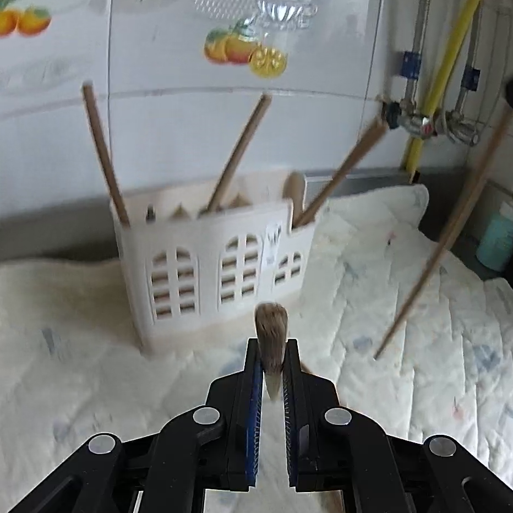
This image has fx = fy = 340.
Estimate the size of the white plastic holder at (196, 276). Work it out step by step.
True size ≈ 15.9 cm
Edges: (207, 180), (232, 339)
Apparent size = √((232 − 207)² + (339 − 180)²) = 161 px
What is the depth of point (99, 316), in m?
0.330
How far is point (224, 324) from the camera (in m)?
0.326
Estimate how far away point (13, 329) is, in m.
0.285
